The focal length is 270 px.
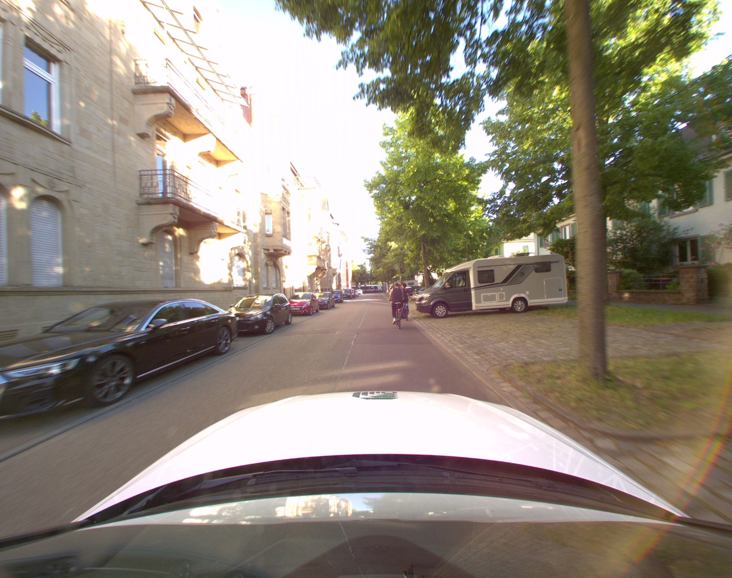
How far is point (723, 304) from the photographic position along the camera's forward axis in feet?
32.0

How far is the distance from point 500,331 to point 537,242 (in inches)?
917

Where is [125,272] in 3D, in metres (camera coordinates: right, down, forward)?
(-7.37, -0.44, 8.21)

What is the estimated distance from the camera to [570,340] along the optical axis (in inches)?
261

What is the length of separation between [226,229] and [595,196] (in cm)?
1294

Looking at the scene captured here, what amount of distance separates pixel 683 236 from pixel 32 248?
25200mm

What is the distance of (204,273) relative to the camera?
1246 cm

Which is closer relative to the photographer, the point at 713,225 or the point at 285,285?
the point at 713,225

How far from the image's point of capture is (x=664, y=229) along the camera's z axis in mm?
14163

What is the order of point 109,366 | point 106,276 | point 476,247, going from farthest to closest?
point 476,247 → point 106,276 → point 109,366

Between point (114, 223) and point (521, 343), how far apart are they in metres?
11.6

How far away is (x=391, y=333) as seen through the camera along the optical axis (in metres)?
9.35

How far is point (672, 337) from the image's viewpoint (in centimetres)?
618

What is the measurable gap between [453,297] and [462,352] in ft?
22.7

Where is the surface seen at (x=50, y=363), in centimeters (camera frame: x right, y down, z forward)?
(-403, 94, 344)

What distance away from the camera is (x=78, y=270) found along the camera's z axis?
22.8 feet

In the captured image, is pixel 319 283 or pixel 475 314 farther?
pixel 319 283

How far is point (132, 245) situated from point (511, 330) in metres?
12.0

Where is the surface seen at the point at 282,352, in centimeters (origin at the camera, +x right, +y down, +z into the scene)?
(-230, 166, 713)

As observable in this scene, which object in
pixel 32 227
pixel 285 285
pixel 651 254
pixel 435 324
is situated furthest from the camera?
pixel 285 285

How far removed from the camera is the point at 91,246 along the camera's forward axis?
725cm

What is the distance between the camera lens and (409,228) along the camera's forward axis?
17012 mm

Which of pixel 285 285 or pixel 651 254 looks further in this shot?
pixel 285 285
